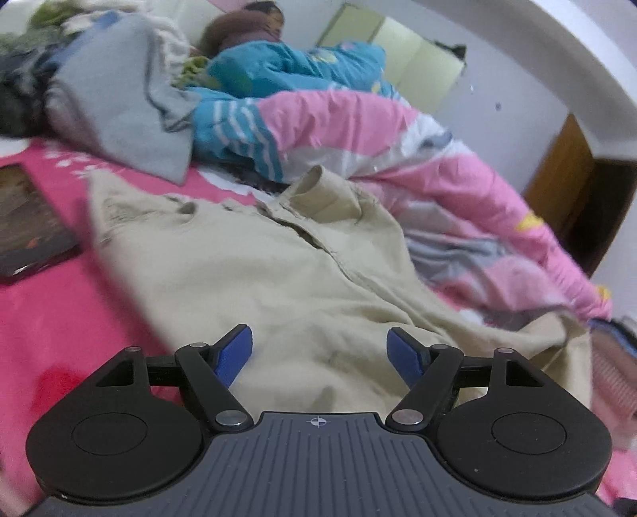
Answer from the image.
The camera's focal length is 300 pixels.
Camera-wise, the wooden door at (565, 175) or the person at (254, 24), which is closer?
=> The person sits closer.
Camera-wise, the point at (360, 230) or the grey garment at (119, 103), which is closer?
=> The grey garment at (119, 103) sits closer.
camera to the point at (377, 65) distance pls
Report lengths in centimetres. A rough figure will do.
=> Approximately 71 cm.
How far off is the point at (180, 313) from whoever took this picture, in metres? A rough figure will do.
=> That's 0.14 m.
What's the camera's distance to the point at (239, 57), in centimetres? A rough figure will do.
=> I'd estimate 53 cm.
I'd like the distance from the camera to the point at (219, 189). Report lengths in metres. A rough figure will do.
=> Around 0.40 m.
